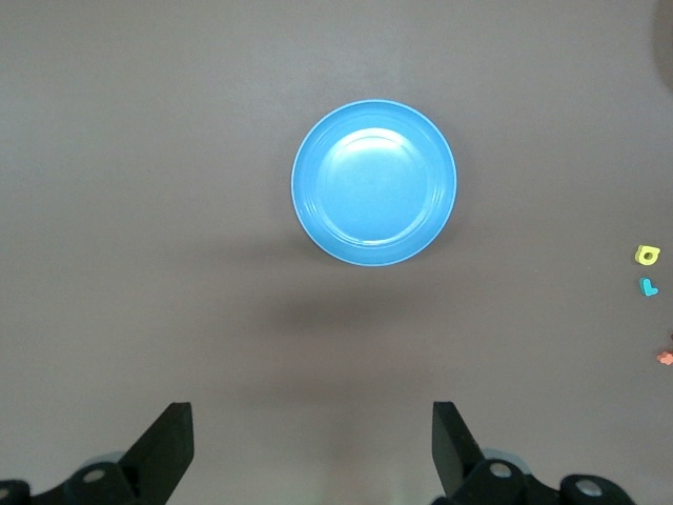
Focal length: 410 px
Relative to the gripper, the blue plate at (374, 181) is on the right.
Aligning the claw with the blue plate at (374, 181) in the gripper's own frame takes 2.1 in to the right and 4.9 in up.
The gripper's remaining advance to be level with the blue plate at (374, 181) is 13.9 in.
